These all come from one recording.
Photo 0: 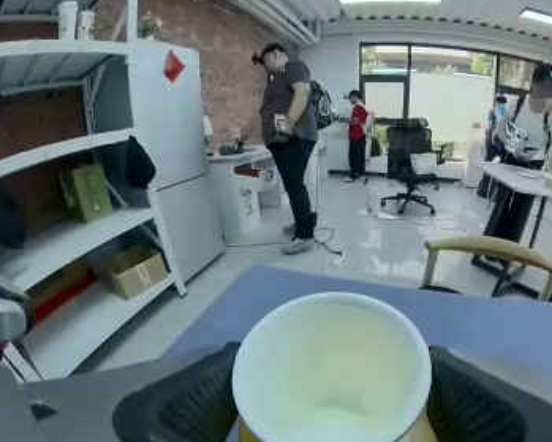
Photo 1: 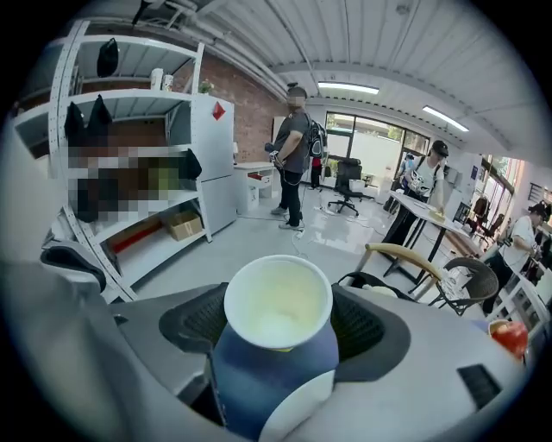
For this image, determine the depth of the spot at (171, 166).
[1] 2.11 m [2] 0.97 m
[2]
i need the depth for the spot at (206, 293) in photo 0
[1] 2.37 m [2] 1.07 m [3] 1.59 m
[3]
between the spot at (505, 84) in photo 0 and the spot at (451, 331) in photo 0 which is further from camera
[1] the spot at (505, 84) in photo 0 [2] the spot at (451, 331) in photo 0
[1]
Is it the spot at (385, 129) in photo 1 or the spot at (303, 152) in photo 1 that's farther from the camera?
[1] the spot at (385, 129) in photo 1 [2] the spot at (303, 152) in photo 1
[1]
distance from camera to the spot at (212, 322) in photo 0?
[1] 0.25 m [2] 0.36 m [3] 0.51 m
[1]
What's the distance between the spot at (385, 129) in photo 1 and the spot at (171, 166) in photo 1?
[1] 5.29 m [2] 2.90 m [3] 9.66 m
[1]
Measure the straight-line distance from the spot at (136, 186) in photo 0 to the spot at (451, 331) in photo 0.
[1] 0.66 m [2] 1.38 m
[2]
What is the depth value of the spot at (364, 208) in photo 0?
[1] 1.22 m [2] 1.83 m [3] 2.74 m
[3]
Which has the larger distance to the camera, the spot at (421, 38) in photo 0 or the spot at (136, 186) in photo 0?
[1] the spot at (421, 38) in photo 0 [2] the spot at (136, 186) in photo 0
[1]
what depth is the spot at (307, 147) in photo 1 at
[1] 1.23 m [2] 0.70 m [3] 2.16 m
[1]
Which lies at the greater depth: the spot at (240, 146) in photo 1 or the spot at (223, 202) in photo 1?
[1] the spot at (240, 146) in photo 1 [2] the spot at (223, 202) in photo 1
[1]
